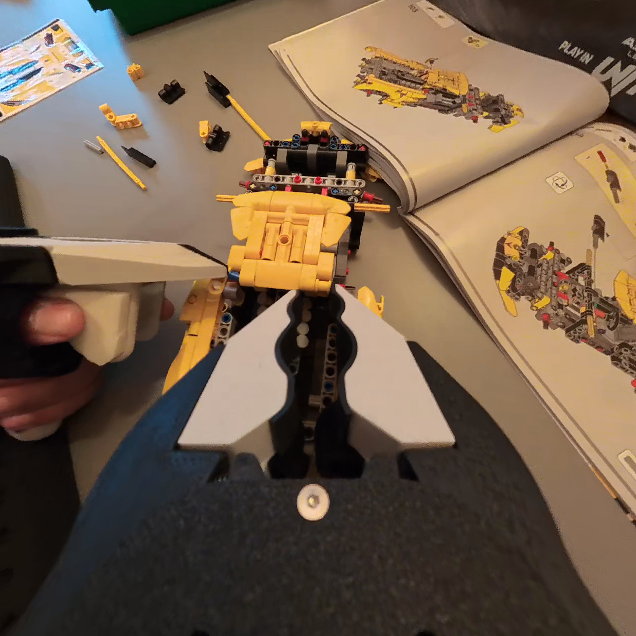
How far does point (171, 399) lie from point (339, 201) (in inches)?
5.00

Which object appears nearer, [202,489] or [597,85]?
[202,489]

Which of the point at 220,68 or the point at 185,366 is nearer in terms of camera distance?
the point at 185,366

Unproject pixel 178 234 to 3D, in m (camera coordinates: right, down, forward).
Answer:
(-0.120, -0.072, 0.229)

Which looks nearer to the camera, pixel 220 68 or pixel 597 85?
pixel 597 85

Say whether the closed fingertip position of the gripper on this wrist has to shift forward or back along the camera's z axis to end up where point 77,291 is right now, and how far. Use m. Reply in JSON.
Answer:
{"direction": "back", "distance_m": 0.032}

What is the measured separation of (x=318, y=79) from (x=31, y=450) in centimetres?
38.6

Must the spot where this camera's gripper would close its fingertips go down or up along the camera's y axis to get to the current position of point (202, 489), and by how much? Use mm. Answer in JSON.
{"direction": "down", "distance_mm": 48}

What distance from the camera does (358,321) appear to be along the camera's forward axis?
0.349 ft

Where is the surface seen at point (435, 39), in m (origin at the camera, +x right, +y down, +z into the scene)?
(0.122, -0.290, 0.279)

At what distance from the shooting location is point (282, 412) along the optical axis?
0.231ft

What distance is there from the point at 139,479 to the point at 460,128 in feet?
0.956

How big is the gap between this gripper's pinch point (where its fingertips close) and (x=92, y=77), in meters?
0.379

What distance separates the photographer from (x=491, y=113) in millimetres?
221

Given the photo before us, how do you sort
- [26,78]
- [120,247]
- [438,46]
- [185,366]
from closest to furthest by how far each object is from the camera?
[120,247]
[185,366]
[438,46]
[26,78]

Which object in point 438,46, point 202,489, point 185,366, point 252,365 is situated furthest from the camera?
point 438,46

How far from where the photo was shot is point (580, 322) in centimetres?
18.8

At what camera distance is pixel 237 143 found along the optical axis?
257 millimetres

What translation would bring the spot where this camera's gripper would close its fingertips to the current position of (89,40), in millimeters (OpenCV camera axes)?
(-268, -311, 161)

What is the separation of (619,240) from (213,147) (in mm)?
345

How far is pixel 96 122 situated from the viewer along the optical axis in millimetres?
273

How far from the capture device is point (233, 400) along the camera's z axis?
7.4 centimetres

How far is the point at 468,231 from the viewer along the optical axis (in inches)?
7.88

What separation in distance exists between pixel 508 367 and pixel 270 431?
0.183m

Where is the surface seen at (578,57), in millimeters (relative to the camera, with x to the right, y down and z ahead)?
(231, -231, 237)

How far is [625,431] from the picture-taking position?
0.547 feet

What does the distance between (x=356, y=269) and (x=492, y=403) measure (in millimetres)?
132
